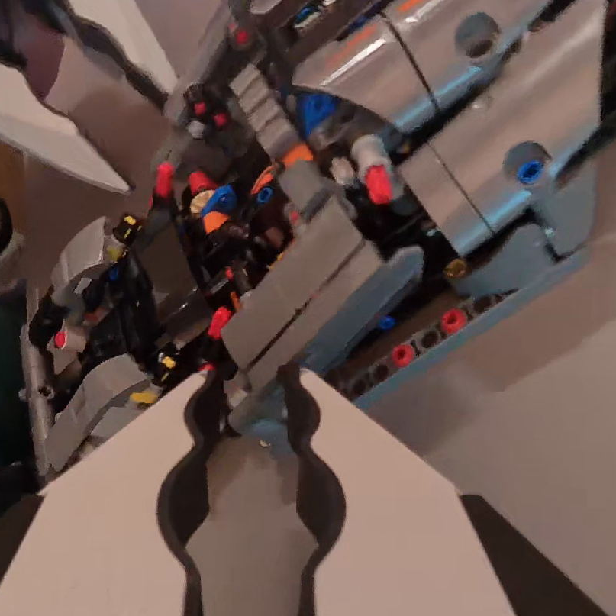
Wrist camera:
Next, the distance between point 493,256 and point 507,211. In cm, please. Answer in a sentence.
The distance from point 493,256 to point 507,211 is 1.5 cm.
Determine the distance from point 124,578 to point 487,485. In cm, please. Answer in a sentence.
Point 487,485 lies at a distance from point 124,578 of about 10.8 cm.
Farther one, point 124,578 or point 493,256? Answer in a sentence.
Given point 124,578 and point 493,256, the farther one from the lens is point 493,256.
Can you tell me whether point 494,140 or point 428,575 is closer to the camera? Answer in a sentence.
Comparing point 494,140 with point 428,575, the nearer to the camera is point 428,575.
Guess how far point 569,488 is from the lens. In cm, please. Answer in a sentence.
By my estimate, point 569,488 is 14.4 cm from the camera.
